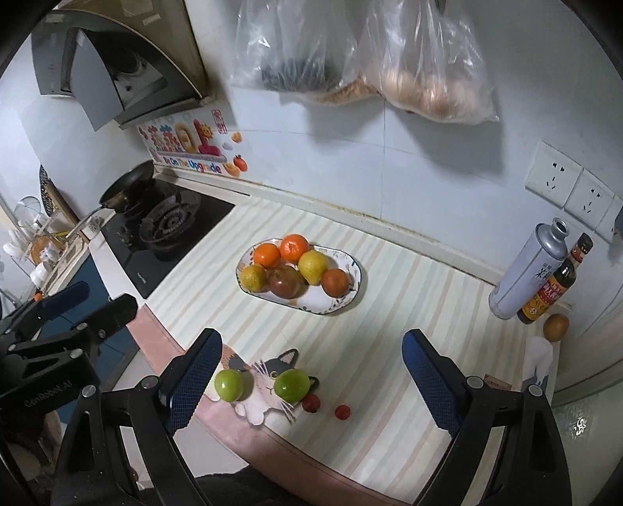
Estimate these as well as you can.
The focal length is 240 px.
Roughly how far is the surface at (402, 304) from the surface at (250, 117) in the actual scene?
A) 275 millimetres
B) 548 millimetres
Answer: B
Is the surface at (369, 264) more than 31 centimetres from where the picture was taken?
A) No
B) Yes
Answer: B
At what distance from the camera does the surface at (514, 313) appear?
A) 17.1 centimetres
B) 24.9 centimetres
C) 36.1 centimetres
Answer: C
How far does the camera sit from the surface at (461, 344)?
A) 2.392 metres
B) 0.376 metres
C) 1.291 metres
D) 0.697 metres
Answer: B
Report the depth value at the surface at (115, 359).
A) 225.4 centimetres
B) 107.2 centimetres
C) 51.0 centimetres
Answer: B
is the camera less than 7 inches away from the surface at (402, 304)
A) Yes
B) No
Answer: B
